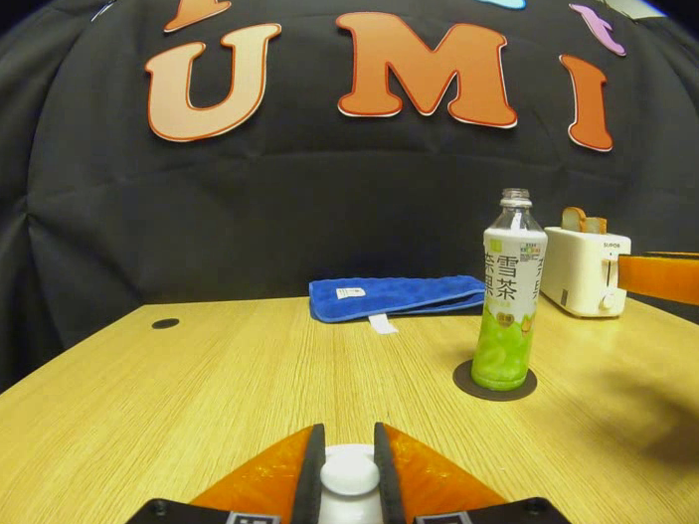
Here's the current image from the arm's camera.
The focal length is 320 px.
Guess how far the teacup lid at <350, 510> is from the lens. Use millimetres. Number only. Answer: 77
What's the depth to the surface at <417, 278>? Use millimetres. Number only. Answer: 654
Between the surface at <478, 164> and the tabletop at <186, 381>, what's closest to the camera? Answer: tabletop at <186, 381>
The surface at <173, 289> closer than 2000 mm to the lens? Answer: Yes
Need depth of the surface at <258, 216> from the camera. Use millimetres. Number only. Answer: 617
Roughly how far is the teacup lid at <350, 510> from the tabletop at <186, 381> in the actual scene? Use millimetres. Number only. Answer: 327
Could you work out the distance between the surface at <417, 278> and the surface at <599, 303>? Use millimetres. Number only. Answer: 375
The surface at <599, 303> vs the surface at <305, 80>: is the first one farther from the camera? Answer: No
